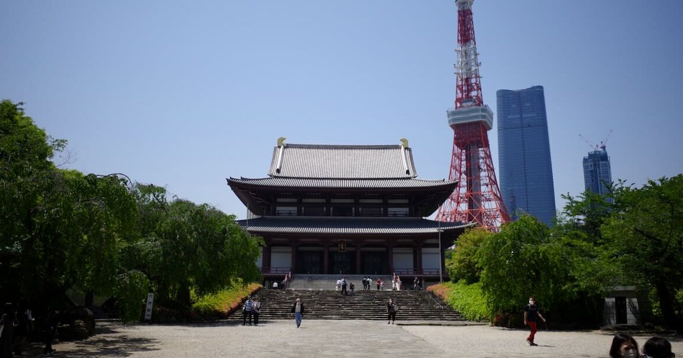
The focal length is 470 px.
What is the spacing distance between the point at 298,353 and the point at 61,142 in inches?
664

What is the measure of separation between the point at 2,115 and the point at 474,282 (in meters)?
25.0

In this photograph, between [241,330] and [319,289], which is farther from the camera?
[319,289]

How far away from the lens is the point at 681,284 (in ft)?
55.9

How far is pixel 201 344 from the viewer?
537 inches

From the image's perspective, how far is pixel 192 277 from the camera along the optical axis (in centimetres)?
2190

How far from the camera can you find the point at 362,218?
40.7m

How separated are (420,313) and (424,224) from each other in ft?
45.5

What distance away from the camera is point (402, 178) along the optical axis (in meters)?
43.8

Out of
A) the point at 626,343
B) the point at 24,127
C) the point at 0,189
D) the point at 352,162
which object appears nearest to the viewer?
the point at 626,343

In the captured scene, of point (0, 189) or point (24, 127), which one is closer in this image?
point (0, 189)

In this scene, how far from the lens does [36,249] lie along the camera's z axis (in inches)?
464

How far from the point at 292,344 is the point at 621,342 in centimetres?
1062

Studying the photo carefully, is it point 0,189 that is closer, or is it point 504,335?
point 0,189

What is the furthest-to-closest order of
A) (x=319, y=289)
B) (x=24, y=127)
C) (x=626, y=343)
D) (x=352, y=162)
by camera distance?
(x=352, y=162)
(x=319, y=289)
(x=24, y=127)
(x=626, y=343)

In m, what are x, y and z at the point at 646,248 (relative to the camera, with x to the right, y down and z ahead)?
(10.47, 2.39, 16.16)

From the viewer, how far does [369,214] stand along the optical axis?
137ft

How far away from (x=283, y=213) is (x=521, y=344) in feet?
97.8

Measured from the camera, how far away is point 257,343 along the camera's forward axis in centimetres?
1409

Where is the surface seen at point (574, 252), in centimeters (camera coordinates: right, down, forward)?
(992, 311, 2009)

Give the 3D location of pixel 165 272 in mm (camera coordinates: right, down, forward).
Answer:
(-7655, 4047, 20672)

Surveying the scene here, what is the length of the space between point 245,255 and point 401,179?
22606mm

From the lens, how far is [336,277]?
36.9m
